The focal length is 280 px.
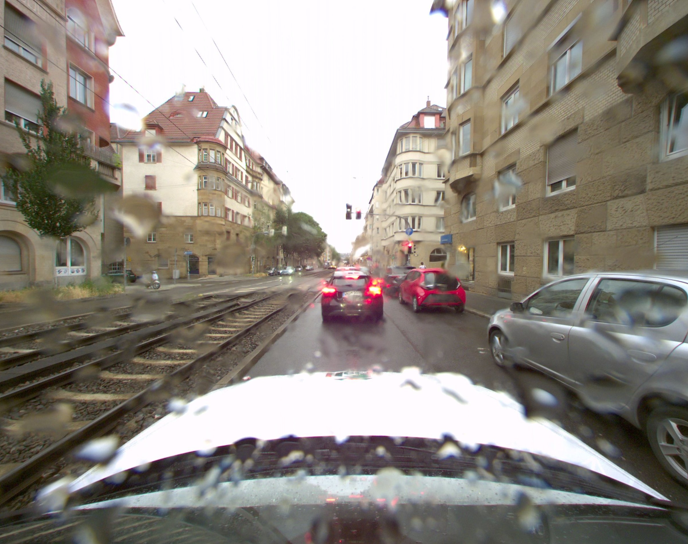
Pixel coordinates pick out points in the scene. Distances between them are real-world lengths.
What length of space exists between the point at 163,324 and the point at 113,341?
1519 mm

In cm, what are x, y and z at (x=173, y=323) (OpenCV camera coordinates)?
(-446, 133, 736)

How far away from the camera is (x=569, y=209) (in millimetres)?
8417

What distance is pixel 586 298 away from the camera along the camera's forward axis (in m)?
2.90

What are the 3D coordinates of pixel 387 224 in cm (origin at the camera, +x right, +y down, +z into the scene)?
(713, -776, 4575)

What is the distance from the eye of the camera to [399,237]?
113 feet

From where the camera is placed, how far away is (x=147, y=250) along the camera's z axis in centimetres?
3460

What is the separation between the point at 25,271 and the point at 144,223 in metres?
22.4

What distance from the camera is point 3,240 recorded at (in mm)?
13539

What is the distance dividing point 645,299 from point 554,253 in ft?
29.6

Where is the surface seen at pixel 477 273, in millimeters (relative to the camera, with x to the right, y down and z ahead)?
(6902, 67, 14446)

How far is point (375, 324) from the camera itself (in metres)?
7.58

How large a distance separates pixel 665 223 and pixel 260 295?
15376mm

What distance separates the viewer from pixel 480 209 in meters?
14.0

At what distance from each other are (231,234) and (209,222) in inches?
213

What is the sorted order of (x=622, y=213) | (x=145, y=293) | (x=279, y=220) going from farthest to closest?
(x=279, y=220) > (x=145, y=293) > (x=622, y=213)

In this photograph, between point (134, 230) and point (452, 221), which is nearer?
point (452, 221)

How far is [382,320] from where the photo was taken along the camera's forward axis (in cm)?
788

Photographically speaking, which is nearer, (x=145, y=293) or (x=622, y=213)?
(x=622, y=213)

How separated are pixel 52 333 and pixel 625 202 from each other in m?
14.0

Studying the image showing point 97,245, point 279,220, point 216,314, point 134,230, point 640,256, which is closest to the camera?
point 640,256

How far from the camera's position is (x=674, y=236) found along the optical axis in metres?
5.86

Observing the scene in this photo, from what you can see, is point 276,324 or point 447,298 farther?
point 447,298
